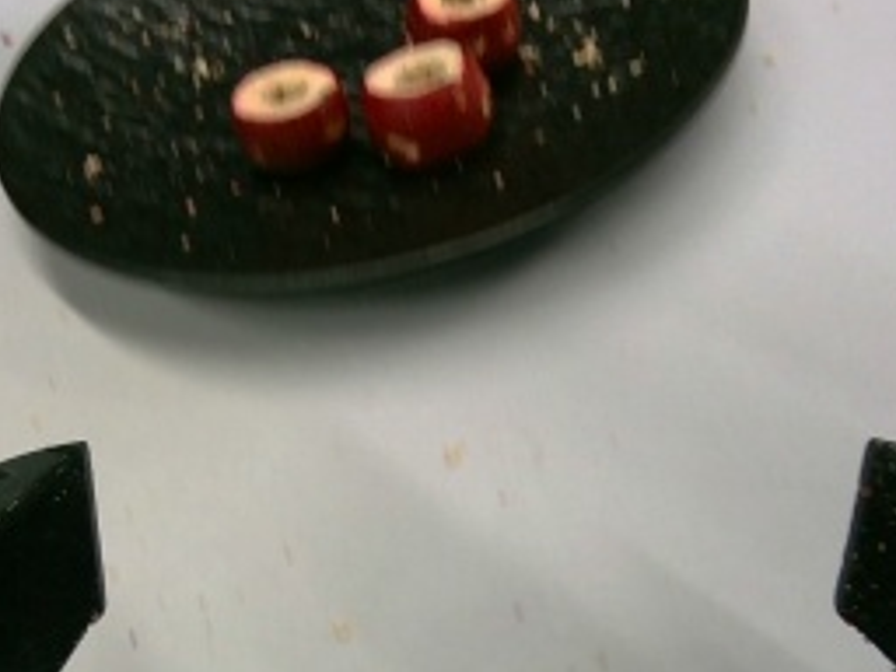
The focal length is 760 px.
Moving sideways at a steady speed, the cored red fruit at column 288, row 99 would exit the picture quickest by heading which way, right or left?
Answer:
left
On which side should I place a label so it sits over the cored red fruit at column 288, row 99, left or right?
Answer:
left
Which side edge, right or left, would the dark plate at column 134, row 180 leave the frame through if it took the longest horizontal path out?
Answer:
right
